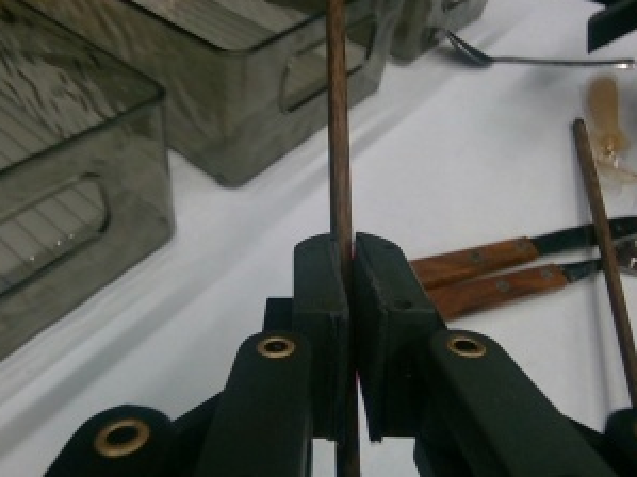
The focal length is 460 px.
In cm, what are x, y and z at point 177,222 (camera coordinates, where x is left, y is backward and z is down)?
(6.9, -22.5, -0.8)

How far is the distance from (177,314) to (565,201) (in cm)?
23.0

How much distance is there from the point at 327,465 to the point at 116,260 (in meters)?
0.117

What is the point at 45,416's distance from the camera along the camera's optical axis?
0.159 m

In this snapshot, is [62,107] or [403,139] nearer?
[62,107]

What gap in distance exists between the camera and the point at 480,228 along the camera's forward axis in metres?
0.254

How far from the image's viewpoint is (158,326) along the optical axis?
0.188m

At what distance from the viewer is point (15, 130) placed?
0.805ft

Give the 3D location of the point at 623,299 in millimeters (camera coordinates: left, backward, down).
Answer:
(-148, -229, 30)

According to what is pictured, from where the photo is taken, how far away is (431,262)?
21.8 cm

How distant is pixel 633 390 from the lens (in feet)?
0.656

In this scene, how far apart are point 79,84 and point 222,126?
6.5cm

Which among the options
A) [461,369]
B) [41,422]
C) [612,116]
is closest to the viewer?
[461,369]

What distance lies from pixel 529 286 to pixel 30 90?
271 mm

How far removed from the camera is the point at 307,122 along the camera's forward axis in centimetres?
26.6

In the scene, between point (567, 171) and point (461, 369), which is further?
point (567, 171)

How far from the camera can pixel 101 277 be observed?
0.622ft

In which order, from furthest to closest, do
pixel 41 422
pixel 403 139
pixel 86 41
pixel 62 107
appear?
1. pixel 403 139
2. pixel 62 107
3. pixel 86 41
4. pixel 41 422

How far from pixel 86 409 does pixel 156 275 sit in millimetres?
62

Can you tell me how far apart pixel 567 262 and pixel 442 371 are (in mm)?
211

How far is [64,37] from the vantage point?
185 millimetres

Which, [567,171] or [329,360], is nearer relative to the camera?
[329,360]

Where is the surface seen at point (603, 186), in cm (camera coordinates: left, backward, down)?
(-17.8, -29.4, -3.3)
